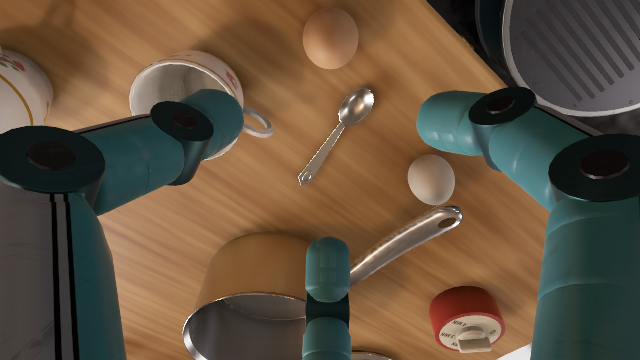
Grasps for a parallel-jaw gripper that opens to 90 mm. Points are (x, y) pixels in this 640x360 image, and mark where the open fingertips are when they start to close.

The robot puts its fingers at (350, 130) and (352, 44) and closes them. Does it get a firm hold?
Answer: No

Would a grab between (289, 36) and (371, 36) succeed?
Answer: Yes

